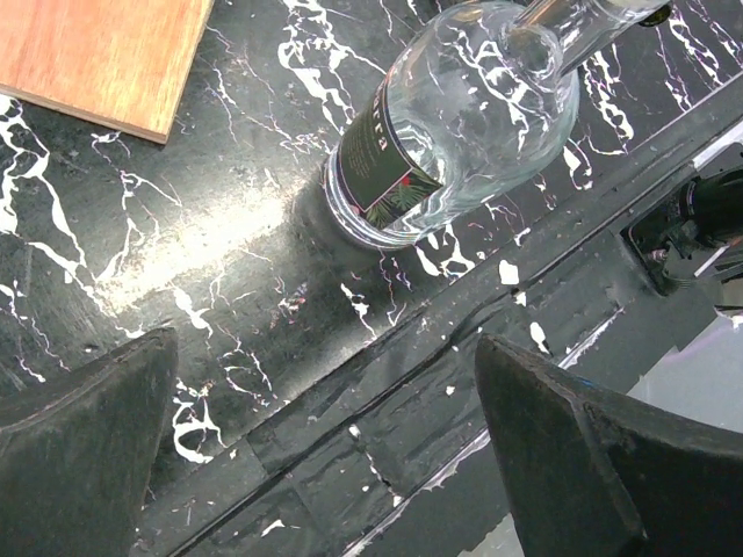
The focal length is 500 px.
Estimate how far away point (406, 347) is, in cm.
35.8
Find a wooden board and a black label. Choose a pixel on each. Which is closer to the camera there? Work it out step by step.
Wooden board: pixel (86, 57), depth ≈ 30.5 cm
Black label: pixel (387, 186), depth ≈ 27.6 cm
Depths: 27.6 < 30.5
Closer: black label
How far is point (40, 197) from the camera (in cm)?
29.5
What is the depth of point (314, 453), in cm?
32.3
